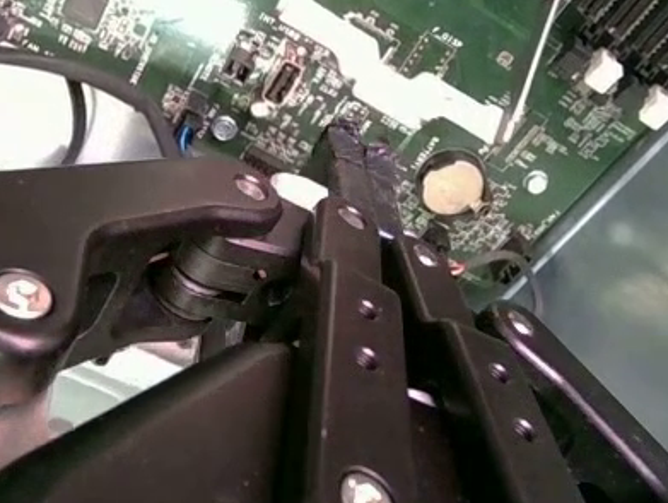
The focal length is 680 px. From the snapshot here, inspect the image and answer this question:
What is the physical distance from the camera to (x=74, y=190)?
0.089 m

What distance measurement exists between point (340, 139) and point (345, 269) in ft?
0.220

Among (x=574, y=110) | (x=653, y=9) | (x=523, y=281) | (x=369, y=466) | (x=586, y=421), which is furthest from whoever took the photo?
(x=523, y=281)

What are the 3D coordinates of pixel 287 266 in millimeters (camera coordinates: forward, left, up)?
(115, 8, -2)

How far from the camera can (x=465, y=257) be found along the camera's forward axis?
0.787 feet

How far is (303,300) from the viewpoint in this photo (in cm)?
9.8

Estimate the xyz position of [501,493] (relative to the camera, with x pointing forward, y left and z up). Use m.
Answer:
(0.076, -0.018, -0.026)

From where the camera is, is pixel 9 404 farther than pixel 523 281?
No

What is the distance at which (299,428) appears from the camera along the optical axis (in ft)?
0.236

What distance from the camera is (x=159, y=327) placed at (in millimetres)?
105

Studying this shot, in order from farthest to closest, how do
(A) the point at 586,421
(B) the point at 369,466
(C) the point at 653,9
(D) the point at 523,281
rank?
1. (D) the point at 523,281
2. (C) the point at 653,9
3. (A) the point at 586,421
4. (B) the point at 369,466

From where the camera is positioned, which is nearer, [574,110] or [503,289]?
[574,110]

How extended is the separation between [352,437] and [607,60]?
14.8 cm

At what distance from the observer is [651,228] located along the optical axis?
19.7 centimetres

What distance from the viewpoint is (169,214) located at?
0.096 m

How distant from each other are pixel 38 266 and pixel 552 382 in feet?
0.260

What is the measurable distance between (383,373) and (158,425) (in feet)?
0.092

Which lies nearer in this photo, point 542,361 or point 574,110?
point 542,361

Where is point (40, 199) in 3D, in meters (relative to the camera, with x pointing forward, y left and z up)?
(0.084, 0.037, 0.007)

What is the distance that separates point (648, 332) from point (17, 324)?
0.163m

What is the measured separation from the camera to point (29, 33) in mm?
189

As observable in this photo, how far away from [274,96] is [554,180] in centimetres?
9.6

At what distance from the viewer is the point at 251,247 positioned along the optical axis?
111 mm
